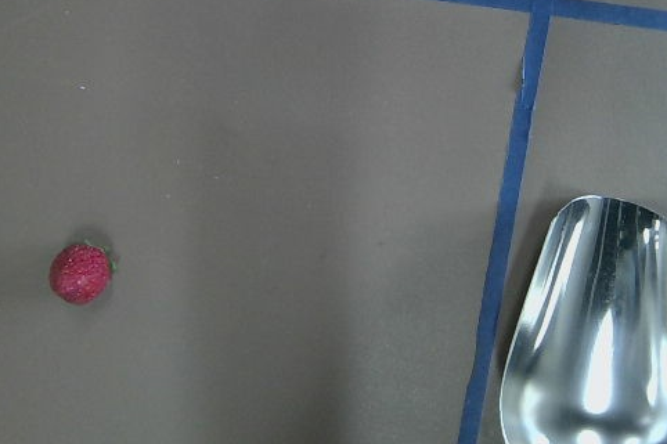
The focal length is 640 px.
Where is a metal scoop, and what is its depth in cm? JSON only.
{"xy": [608, 376], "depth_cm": 31.7}
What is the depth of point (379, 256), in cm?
34.5
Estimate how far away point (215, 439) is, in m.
0.359
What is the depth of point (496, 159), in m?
0.337
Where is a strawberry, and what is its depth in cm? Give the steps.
Location: (82, 269)
Endpoints: (61, 251), (101, 291)
Span in pixels = √((101 − 61)² + (291 − 251)²) = 57 px
Actual span ≈ 3.1 cm
Distance from the camera = focal length × actual span / span in pixels = 640 × 3.1 / 57 = 34.8 cm
